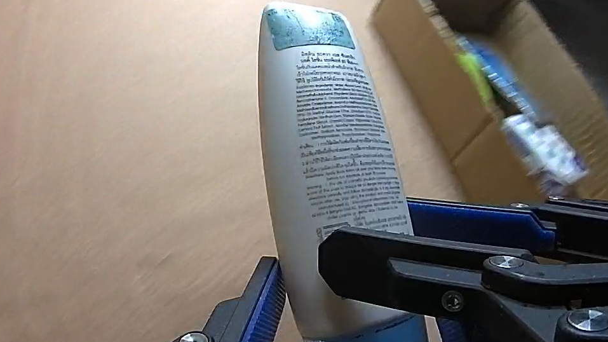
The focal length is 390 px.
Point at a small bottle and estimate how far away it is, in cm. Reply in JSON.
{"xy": [326, 147], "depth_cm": 11.5}
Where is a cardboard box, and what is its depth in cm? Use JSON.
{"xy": [425, 7], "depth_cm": 27.0}
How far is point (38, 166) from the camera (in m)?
0.162
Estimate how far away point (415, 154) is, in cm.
27.8
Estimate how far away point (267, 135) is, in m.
0.120
